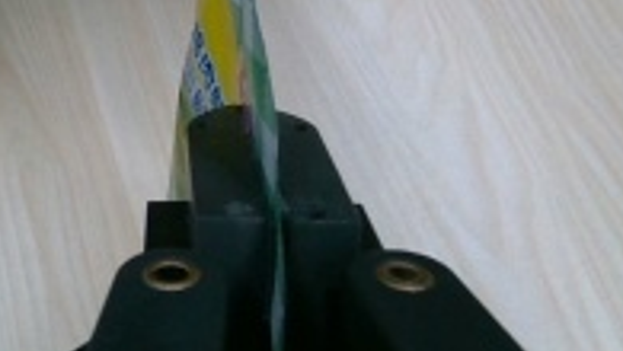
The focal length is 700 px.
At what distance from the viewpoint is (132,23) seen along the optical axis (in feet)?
0.972

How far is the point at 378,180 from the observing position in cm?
29.4

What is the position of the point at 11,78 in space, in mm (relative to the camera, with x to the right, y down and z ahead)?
(-128, -41, 279)

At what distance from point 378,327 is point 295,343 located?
19mm

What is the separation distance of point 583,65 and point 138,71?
0.195m

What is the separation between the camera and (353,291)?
0.073m

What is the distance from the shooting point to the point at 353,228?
0.081 metres

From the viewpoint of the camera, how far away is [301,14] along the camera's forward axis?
0.312 meters

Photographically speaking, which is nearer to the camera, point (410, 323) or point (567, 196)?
point (410, 323)

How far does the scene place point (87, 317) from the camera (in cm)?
25.6

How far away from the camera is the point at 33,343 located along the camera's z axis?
25.0 centimetres

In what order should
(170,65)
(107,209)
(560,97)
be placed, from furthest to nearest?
(560,97) > (170,65) > (107,209)

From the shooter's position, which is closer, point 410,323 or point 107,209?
point 410,323

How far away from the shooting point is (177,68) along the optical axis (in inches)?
11.57

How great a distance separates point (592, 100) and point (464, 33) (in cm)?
6.0

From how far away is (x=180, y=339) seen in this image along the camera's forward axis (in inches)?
2.42

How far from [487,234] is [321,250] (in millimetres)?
225

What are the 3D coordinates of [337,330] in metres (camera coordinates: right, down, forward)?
(0.002, 0.017, 0.081)

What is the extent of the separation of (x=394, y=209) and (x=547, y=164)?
69 millimetres

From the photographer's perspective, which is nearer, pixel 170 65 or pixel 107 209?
pixel 107 209

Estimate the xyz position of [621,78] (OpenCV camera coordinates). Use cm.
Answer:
(13.3, -4.4, 32.9)

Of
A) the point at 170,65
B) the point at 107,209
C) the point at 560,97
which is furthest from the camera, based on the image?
the point at 560,97

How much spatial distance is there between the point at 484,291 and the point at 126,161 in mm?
149
